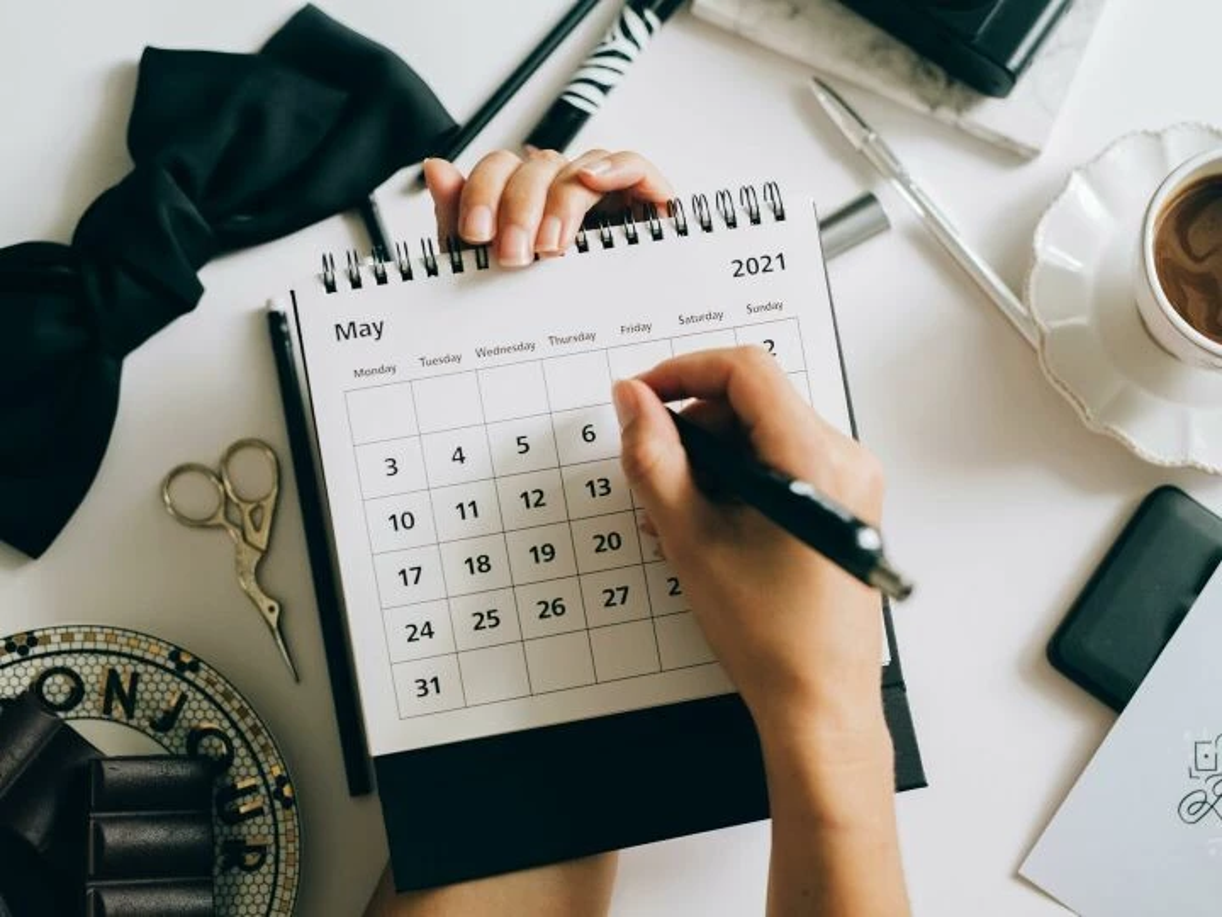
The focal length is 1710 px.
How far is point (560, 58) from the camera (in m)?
0.628
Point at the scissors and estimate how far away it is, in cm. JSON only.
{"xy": [240, 525], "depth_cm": 60.2}
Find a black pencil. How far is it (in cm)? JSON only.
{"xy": [319, 561], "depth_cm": 59.5}
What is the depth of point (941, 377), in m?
0.625
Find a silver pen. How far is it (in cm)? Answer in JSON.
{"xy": [924, 206], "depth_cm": 62.1}
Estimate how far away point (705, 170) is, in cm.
62.8
